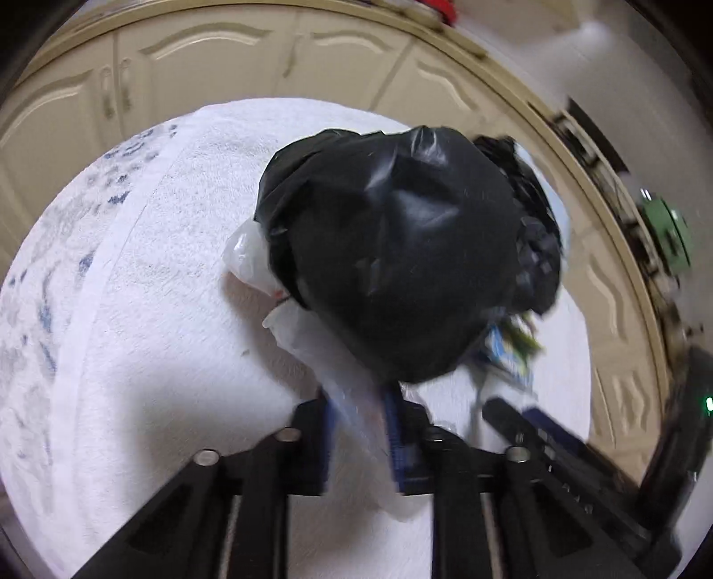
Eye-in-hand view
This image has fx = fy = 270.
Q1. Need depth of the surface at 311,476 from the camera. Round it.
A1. Its depth is about 3 inches.

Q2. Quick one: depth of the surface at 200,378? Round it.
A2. Around 6 inches.

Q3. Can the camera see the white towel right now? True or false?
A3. True.

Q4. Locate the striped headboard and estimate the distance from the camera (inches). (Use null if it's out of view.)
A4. null

